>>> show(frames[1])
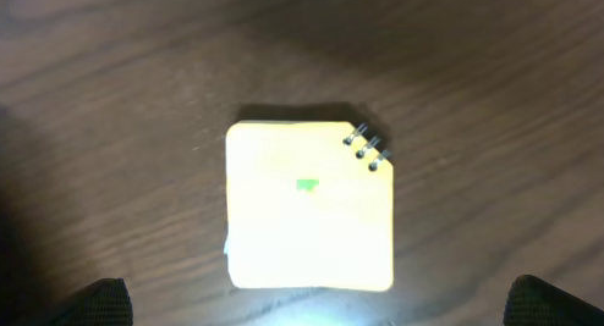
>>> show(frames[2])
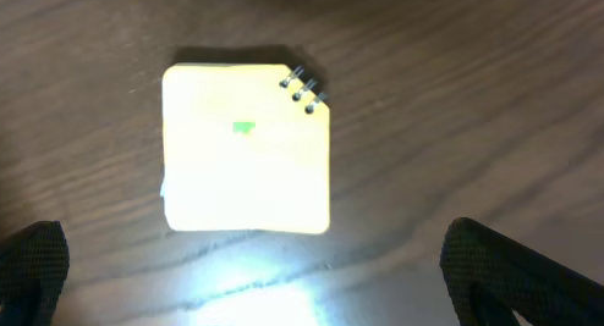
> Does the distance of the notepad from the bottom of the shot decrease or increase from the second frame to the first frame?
decrease
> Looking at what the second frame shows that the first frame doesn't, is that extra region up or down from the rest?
down
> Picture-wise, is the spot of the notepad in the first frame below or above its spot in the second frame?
below
